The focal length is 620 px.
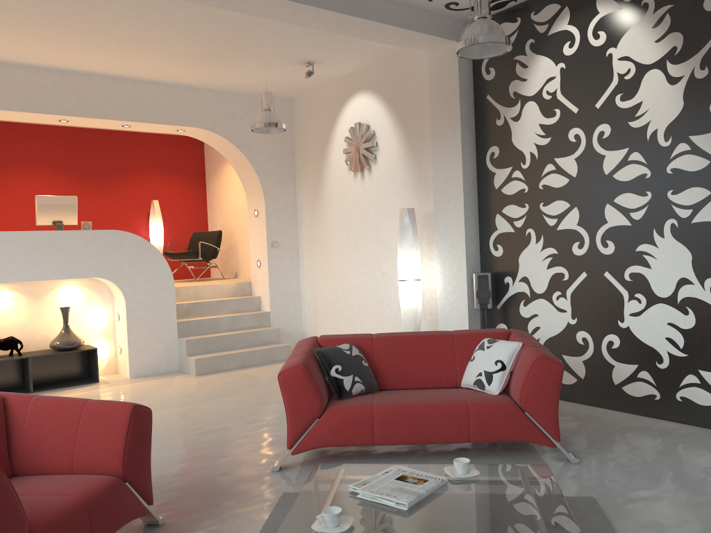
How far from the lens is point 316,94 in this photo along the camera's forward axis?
8050mm

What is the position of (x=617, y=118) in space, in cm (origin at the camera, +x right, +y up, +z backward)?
(204, 115, -479)

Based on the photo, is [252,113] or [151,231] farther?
[151,231]

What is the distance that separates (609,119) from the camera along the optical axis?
15.9ft

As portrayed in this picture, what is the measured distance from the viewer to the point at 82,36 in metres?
5.79

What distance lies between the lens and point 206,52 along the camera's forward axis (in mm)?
6395

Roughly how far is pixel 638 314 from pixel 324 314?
14.1 ft

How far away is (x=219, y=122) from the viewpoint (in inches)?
311

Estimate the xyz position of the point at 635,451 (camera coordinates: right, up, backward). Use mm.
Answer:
(1812, -1197, -3982)

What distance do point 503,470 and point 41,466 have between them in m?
2.22

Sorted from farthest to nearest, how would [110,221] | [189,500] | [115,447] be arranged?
[110,221] > [189,500] > [115,447]

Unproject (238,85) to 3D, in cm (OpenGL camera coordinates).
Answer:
(-146, 226, -771)

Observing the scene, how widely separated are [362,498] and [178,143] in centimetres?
911

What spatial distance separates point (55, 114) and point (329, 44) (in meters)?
3.10

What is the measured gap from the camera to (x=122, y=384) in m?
6.84

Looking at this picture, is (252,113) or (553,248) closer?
(553,248)

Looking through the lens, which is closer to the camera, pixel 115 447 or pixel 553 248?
pixel 115 447

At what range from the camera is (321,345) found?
457 cm

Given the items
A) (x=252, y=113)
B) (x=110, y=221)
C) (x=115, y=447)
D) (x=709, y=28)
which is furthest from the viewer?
(x=110, y=221)

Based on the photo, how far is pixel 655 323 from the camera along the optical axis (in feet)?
15.2

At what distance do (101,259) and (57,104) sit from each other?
5.75ft

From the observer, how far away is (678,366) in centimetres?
451

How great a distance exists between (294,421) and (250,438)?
0.94 meters
